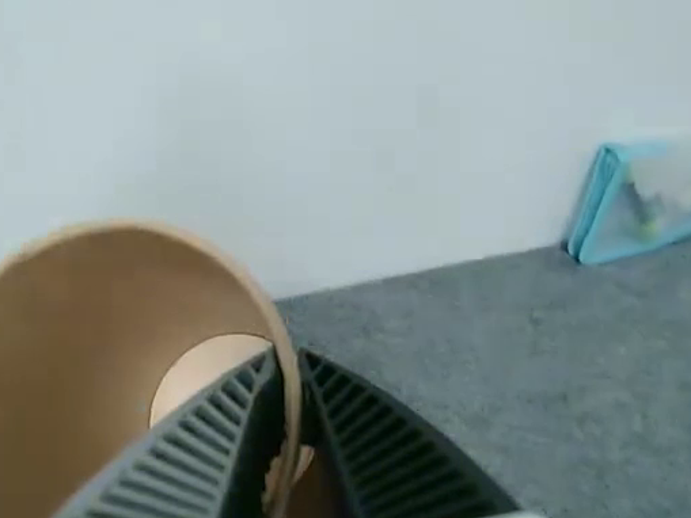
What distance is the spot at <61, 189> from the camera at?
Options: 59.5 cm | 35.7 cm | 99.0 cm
35.7 cm
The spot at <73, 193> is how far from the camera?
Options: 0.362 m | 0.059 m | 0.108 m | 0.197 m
0.362 m
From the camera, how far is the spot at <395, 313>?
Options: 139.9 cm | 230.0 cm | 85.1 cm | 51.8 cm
51.8 cm
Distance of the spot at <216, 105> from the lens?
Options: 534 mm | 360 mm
360 mm
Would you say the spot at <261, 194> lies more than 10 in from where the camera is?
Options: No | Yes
Yes
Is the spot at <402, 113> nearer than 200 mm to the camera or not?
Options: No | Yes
No
